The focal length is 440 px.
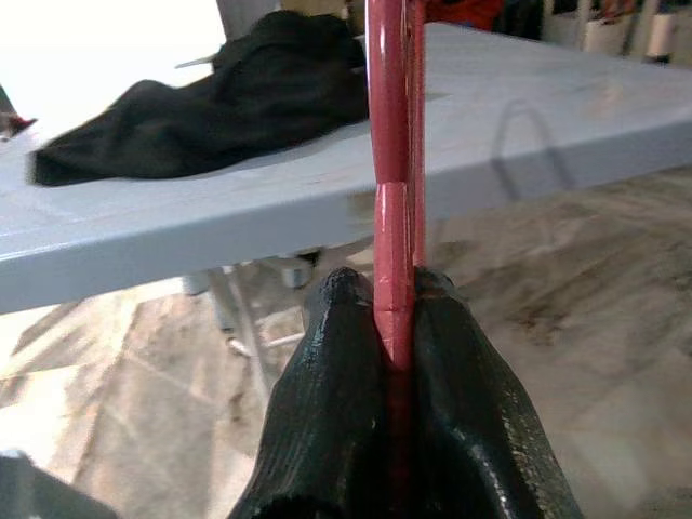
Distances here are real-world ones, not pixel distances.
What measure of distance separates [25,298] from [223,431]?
2.566 ft

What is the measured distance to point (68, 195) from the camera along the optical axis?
340 mm

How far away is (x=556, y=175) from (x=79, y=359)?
4.362 ft

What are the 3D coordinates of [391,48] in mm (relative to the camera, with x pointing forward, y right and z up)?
(75, 8, 35)

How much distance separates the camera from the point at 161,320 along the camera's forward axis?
4.310 ft

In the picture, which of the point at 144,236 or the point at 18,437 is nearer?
the point at 144,236

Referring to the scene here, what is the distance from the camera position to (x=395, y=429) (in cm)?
6.6

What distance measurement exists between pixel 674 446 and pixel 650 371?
0.16 m

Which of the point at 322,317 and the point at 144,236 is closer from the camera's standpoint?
the point at 322,317

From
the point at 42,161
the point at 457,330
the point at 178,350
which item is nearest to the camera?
the point at 457,330

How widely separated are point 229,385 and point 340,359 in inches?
43.04

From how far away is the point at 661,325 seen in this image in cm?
101.4

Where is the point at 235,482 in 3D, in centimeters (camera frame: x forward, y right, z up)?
(87.1, -21.9, -46.1)

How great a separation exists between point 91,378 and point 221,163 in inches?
42.22

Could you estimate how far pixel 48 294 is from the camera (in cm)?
28.4

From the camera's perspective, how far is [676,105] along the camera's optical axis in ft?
1.14

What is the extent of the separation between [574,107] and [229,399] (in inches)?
37.11

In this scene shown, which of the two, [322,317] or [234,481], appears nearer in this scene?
[322,317]

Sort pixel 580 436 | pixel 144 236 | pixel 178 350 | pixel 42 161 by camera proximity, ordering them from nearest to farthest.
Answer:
1. pixel 144 236
2. pixel 42 161
3. pixel 580 436
4. pixel 178 350

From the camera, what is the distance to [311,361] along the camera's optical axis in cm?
6.3

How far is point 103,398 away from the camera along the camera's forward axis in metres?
1.10

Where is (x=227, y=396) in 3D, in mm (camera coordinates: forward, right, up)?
(1045, -280, -344)

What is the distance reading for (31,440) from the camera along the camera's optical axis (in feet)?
3.37
